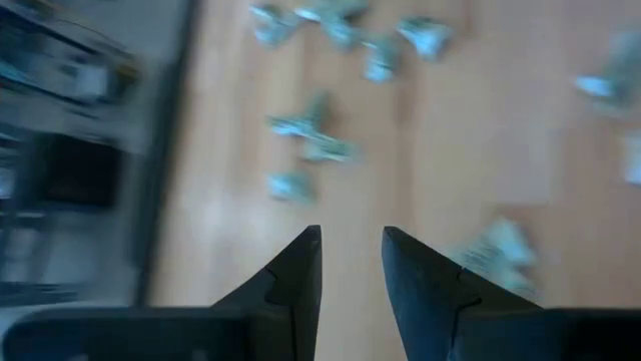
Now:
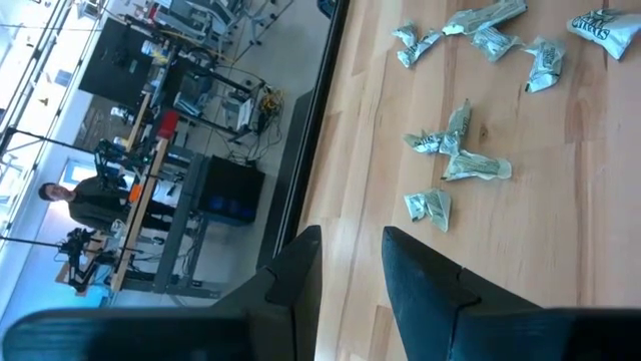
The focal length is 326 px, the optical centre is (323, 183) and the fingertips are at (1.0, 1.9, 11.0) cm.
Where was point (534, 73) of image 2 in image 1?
[373, 66]
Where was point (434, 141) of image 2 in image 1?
[293, 124]
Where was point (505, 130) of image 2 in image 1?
[352, 117]
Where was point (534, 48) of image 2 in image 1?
[374, 43]
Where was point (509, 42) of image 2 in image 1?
[354, 34]
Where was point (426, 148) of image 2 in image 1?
[286, 130]
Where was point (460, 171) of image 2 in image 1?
[317, 153]
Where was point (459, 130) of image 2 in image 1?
[316, 115]
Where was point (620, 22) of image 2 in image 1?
[434, 31]
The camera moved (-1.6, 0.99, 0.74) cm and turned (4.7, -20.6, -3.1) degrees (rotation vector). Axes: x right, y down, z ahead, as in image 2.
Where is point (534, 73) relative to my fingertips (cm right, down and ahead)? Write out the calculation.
Match in image 1: (373, 66)
Lens distortion: small, but the point shifts too little to triangulate reliably
Depth by eye ≈ 24.6 cm
Right of the camera ≈ 16.2 cm
Down from the camera ≈ -8.4 cm
From the fingertips = (right, down, depth) - fingertips = (16.2, -8.4, 24.6) - (1.0, 1.9, 11.0) = (15.2, -10.3, 13.6) cm
Between the fingers? no
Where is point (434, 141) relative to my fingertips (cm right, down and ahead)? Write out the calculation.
Match in image 1: (293, 124)
Lens distortion: small
Without the rotation = (293, 124) rotated by (-4.7, 20.6, 3.1) degrees = (415, 152)
Disparity in x = 415 - 434 = -19 px
Pixels from centre = 415 - 323 = 92 px
Depth = (focal length × move right - pixels from centre × move ahead) / disparity = (326 × (-1.6) - 92 × 0.74) / (-19) = (-521.6 - 68.08) / (-19) = -589.68 / (-19) = 31.0 cm
Right of the camera = (x - centre x) × depth / focal length = (434 - 323) × 31.0 / 326 = 10.6 cm
Down from the camera = (y - centre y) × depth / focal length = (141 - 183) × 31.0 / 326 = -4.0 cm
From the fingertips = (right, down, depth) - fingertips = (10.6, -4.0, 31.0) - (1.0, 1.9, 11.0) = (9.6, -5.9, 20.0) cm
Between the fingers? no
